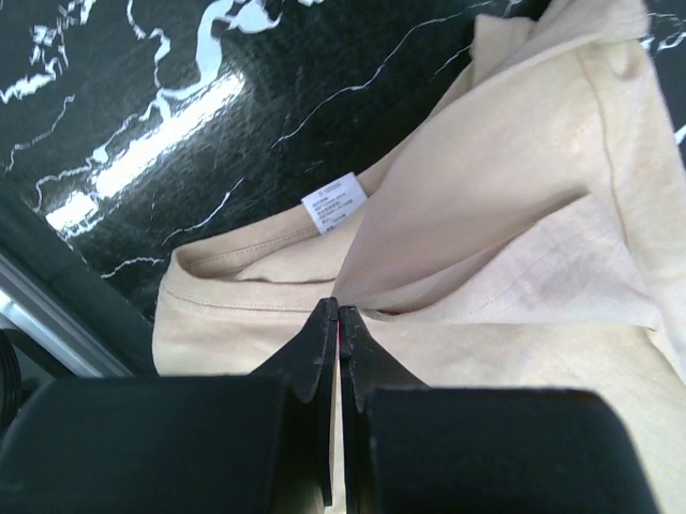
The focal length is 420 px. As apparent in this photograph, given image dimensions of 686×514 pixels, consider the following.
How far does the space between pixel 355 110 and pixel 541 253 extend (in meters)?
0.122

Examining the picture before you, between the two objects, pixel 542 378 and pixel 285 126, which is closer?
pixel 285 126

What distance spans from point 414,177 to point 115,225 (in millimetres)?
153

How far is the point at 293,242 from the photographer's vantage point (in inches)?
8.82

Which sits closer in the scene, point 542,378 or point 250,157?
point 250,157

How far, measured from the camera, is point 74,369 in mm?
229

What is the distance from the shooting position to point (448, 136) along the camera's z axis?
8.14 inches

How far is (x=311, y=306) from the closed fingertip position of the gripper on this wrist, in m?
0.084

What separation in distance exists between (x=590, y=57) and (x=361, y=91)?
4.55 inches

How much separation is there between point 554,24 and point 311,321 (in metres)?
0.186

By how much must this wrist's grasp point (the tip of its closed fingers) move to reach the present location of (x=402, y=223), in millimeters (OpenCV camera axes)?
(31, -38, 60)

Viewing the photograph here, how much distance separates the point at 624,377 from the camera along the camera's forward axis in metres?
0.289

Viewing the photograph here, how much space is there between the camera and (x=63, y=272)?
0.711 feet

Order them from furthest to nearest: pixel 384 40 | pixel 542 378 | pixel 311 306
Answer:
pixel 542 378 → pixel 311 306 → pixel 384 40

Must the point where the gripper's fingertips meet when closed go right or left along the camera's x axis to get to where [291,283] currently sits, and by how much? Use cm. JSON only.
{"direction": "left", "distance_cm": 2.7}

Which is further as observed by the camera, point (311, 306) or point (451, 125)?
point (311, 306)

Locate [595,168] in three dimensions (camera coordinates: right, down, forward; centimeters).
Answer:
(13.8, -5.1, 22.7)

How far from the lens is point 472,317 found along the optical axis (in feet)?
0.653

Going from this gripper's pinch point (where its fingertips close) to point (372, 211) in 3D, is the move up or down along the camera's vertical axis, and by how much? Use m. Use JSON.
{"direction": "up", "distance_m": 0.044}

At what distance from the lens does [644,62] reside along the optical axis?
0.675ft

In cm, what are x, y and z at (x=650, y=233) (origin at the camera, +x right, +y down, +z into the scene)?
(18.0, -1.6, 24.3)

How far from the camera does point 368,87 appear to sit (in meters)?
0.209

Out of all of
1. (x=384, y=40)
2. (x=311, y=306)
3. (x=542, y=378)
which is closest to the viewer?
(x=384, y=40)

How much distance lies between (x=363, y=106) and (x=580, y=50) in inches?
4.36

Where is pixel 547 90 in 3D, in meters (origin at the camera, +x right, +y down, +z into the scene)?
(0.102, -0.086, 0.208)

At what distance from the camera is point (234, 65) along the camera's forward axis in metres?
0.197

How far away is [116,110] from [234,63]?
6.0 cm
